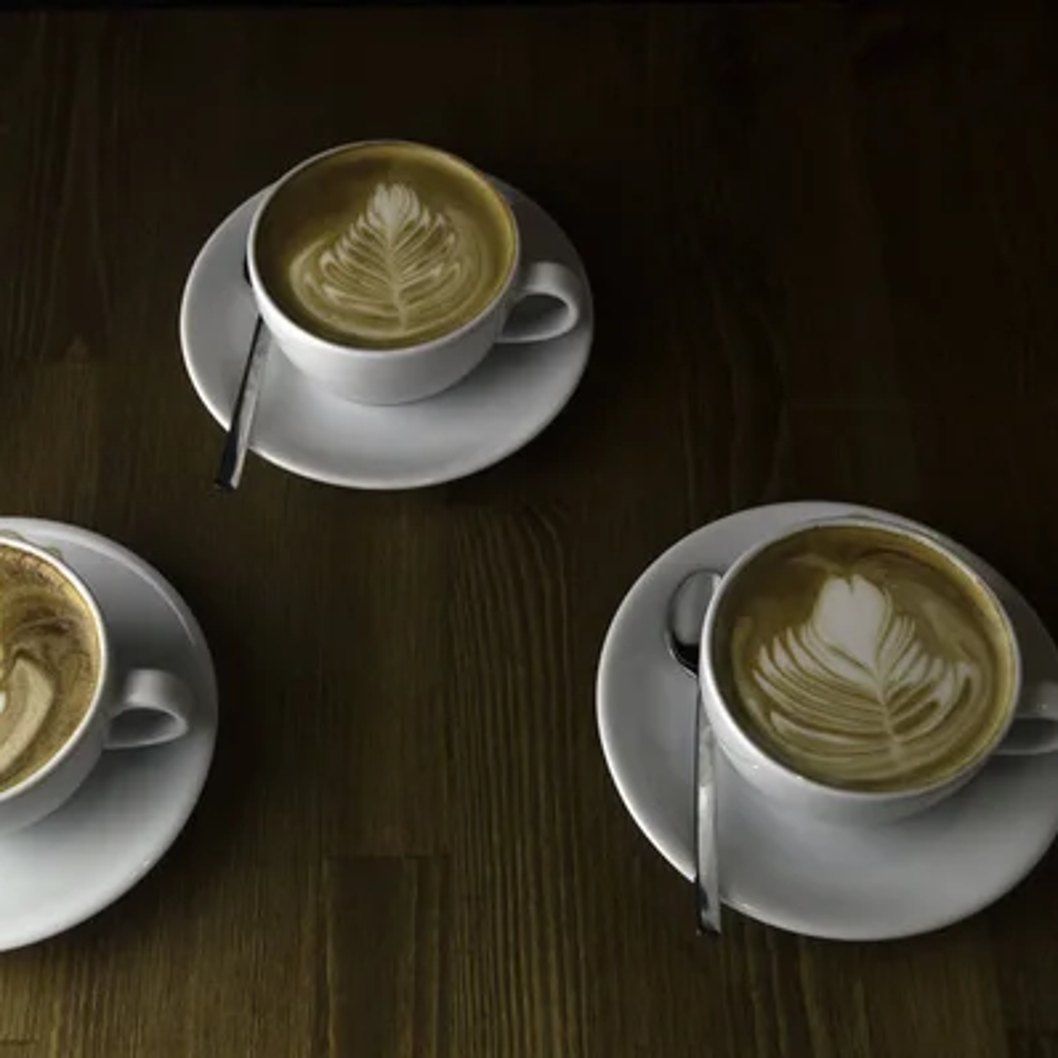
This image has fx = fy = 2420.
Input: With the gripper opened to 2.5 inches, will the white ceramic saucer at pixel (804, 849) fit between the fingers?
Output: No.
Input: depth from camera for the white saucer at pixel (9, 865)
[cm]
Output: It's 76.5 centimeters away.
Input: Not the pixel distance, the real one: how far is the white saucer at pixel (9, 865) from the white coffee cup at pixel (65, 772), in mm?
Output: Estimated: 43 millimeters.
